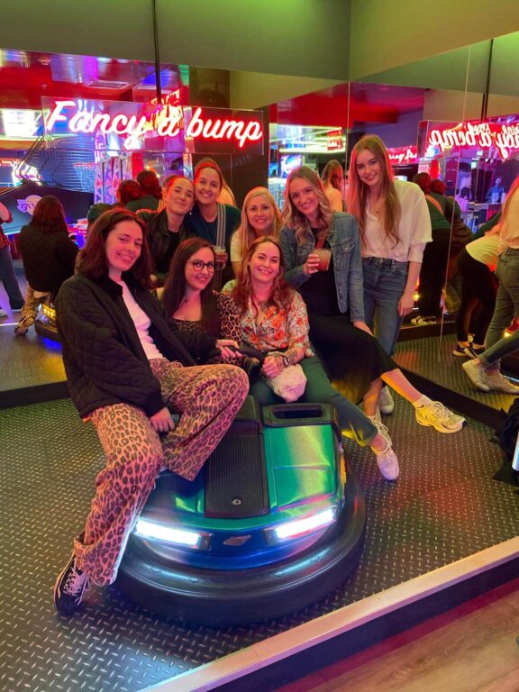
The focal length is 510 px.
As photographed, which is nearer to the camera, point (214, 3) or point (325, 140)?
point (214, 3)

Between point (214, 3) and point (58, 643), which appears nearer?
point (58, 643)

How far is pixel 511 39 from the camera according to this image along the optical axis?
10.7 ft

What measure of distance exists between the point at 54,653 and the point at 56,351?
2922 millimetres

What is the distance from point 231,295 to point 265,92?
10.7ft

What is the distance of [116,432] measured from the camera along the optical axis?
1.55 metres

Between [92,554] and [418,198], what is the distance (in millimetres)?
2188

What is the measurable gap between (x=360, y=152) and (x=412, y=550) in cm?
181

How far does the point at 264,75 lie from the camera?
15.1ft

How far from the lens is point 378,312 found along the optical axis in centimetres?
282

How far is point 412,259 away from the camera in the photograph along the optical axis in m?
2.69

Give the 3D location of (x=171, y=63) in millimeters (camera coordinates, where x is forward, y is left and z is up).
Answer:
(3715, 636, 2045)

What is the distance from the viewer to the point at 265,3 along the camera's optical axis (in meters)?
3.89

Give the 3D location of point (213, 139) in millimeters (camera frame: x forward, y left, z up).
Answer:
(4023, 364, 1621)

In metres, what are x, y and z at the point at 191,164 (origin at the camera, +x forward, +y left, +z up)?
(3.93, 0.52, 1.39)

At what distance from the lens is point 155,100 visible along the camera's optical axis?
396 centimetres

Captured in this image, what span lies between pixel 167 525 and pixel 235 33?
3682 mm

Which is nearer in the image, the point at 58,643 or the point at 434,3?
the point at 58,643

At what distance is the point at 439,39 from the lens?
11.6 feet

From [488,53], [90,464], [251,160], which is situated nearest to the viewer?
[90,464]

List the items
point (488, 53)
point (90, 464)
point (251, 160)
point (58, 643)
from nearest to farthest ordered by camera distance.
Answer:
point (58, 643)
point (90, 464)
point (488, 53)
point (251, 160)

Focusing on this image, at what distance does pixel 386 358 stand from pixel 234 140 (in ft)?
8.61

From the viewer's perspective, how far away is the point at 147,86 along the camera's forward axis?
4035 mm
